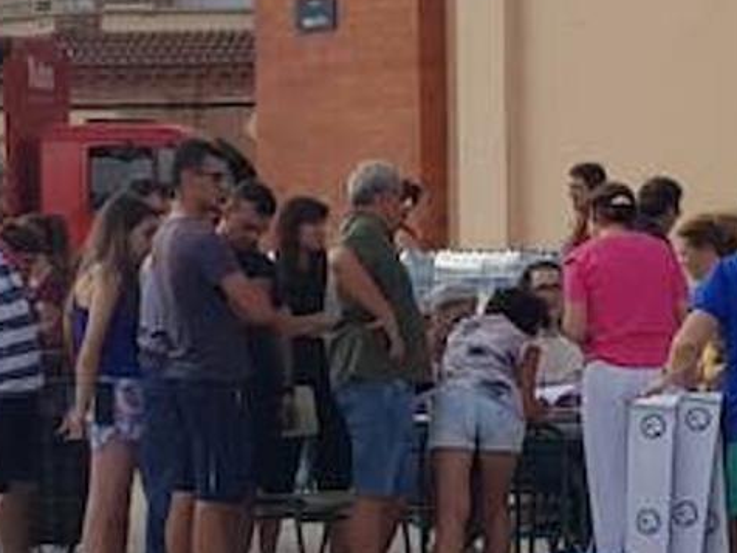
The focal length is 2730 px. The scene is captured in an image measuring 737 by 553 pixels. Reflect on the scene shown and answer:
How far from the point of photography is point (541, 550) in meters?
12.5

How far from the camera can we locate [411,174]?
1823 centimetres

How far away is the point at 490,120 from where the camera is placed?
1768 centimetres

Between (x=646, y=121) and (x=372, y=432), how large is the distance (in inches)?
242

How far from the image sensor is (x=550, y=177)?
1751cm

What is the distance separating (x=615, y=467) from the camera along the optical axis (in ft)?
34.3

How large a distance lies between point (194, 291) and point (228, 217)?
2.99 ft

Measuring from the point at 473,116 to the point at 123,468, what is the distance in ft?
23.5

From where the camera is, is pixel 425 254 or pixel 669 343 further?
pixel 425 254

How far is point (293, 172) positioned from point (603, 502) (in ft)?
29.2

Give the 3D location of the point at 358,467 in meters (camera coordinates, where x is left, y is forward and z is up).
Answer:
(0.04, 11.05, -0.77)

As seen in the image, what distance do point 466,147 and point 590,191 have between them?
4444 millimetres

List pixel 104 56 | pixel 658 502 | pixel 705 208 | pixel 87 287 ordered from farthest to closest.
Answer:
pixel 104 56
pixel 705 208
pixel 87 287
pixel 658 502

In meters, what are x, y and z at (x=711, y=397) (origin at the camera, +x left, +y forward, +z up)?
(-1.20, 9.58, -0.42)

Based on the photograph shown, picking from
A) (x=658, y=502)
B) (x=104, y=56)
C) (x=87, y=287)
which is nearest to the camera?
(x=658, y=502)

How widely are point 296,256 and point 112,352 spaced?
2.80 feet

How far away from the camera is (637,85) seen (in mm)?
16741

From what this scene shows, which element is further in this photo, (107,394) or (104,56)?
(104,56)

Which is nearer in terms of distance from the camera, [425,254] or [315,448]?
[315,448]

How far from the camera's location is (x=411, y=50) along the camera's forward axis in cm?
1817

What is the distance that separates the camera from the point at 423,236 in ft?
59.5

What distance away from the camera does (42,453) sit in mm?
11980

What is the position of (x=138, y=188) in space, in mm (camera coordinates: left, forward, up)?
(984, 11652, 378)
